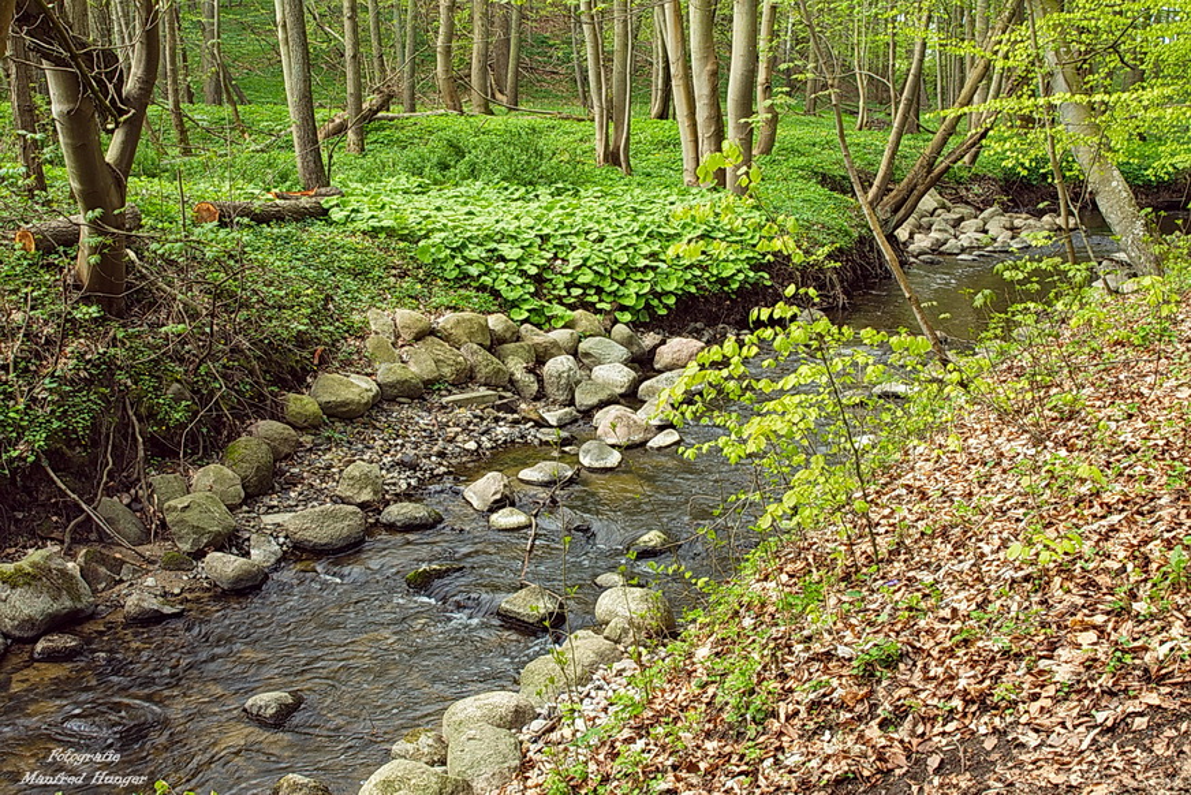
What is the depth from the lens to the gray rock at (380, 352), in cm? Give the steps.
Edge pixels: (366, 354), (399, 354)
Actual span across the line of sight ≈ 32.4 cm
Apparent span = 399 - 366 = 33 px
Focal length ≈ 870 px
Depth = focal length * actual span / apparent span = 870 * 32.4 / 33 = 854.2 cm
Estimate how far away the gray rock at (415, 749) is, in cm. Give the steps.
Edge pixels: (390, 749), (446, 759)
Actual span across the line of sight ≈ 28.0 cm
Apparent span = sqrt((446 - 390)^2 + (759 - 749)^2) = 57 px
Depth = focal length * actual span / apparent span = 870 * 28.0 / 57 = 427.4 cm
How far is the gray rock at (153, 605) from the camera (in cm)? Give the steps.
Edge pixels: (123, 607), (184, 607)
Actual span across the line of sight ≈ 38.6 cm
Apparent span = 184 - 123 = 61 px
Depth = focal length * actual span / apparent span = 870 * 38.6 / 61 = 550.5 cm
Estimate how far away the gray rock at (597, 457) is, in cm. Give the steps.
Edge pixels: (577, 454), (622, 455)
Actual span across the line of sight ≈ 39.1 cm
Apparent span = sqrt((622 - 577)^2 + (455 - 454)^2) = 45 px
Depth = focal length * actual span / apparent span = 870 * 39.1 / 45 = 755.9 cm
